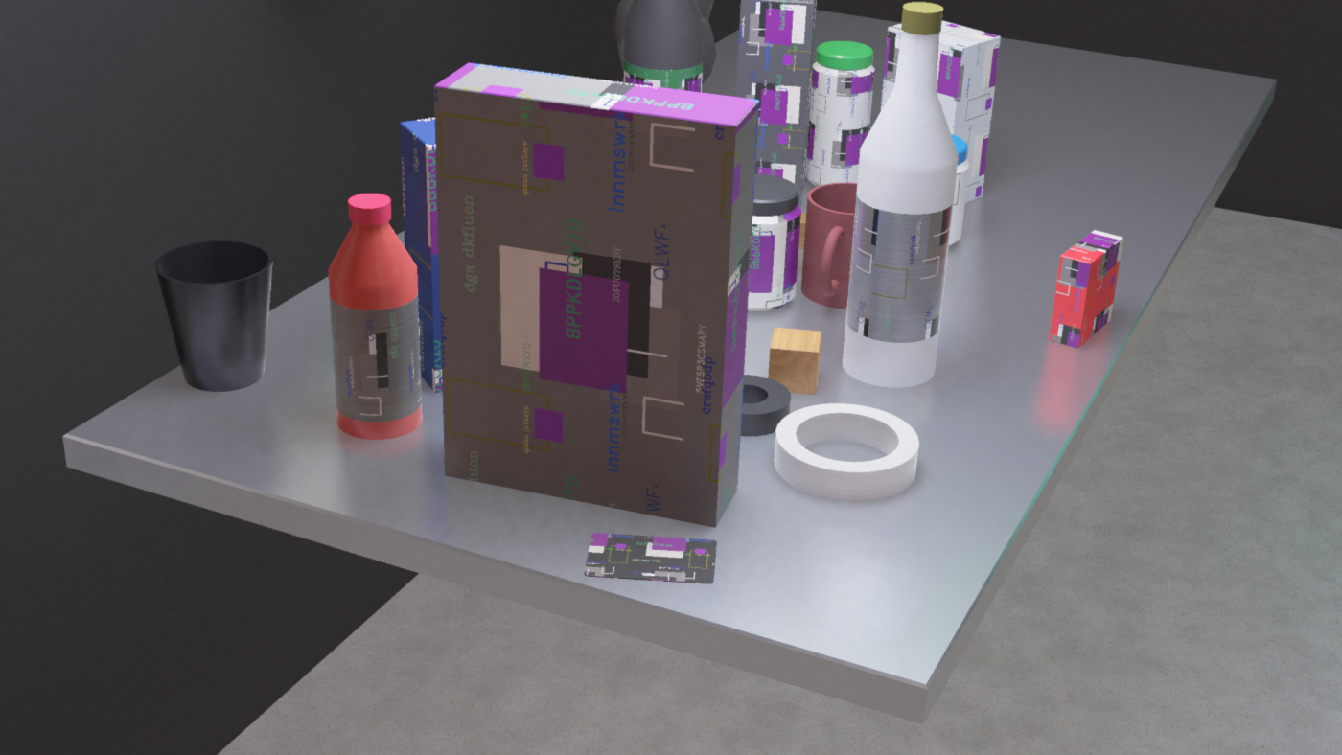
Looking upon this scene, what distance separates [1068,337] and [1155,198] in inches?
15.62

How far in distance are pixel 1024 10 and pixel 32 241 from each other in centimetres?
270.5

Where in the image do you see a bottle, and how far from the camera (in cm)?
(375,327), 130.1 cm

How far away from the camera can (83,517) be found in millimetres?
1834

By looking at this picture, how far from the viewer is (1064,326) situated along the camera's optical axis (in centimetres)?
152.3

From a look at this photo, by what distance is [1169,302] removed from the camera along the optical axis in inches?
135.76

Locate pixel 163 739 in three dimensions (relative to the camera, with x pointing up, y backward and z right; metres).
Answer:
(-0.412, -2.045, -0.578)

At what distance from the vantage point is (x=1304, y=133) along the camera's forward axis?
3.77m

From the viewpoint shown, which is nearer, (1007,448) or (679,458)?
(679,458)

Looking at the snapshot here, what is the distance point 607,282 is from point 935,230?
12.79 inches

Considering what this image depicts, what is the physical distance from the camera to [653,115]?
3.701ft

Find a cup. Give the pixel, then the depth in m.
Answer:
(218, 311), 1.363 m

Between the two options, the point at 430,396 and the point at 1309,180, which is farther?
the point at 1309,180

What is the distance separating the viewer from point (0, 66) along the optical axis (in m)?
1.59

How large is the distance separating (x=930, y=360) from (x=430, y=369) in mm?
401

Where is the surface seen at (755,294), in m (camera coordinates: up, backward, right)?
(0.072, -1.558, 0.074)

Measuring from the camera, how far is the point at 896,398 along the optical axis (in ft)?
4.70

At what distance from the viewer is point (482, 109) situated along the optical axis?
1.16m
